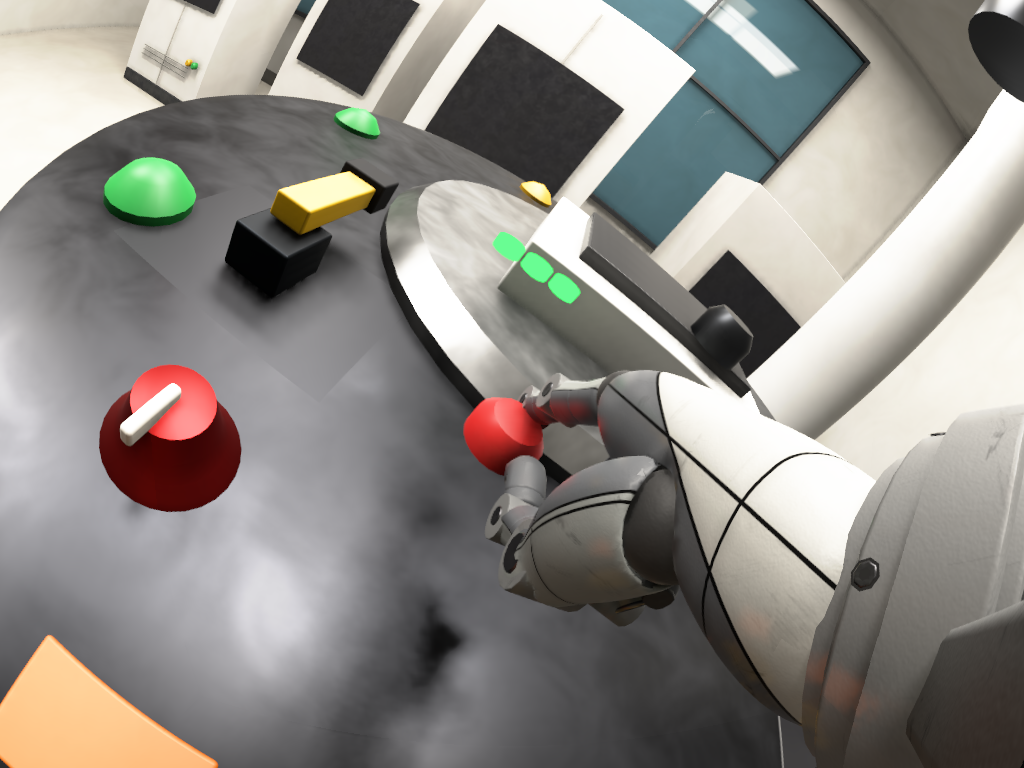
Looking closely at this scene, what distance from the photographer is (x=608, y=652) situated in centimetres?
22.0

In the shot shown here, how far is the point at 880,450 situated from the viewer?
1909 mm

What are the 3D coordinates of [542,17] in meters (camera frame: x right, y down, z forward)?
(0.121, -1.453, 1.423)

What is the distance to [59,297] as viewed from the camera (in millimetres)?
148

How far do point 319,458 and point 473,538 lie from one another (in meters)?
0.09

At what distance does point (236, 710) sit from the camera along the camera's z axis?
0.352 feet

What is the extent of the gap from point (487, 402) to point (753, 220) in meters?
1.75

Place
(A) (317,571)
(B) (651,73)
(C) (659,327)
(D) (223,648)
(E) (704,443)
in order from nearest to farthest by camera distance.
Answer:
(E) (704,443)
(D) (223,648)
(A) (317,571)
(C) (659,327)
(B) (651,73)

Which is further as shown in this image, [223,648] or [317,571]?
[317,571]

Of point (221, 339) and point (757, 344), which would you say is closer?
point (221, 339)

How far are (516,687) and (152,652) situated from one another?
5.92 inches

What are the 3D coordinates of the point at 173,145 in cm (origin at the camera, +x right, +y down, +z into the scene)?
(-28.5, -20.1, 27.8)

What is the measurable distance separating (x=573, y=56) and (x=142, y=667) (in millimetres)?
2001

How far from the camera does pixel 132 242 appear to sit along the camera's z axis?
0.653 feet

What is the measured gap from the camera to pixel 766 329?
67.78 inches

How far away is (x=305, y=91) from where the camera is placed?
2.03 metres

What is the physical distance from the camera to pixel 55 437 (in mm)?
118

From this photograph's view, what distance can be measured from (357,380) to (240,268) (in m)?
0.10

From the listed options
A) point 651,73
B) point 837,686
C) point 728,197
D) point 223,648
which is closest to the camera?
point 837,686

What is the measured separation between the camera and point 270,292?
244 mm

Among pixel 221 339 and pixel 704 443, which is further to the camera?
pixel 221 339

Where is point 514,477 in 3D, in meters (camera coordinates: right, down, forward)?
(0.001, 0.035, 0.170)

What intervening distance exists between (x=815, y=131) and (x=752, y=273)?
199.3 cm
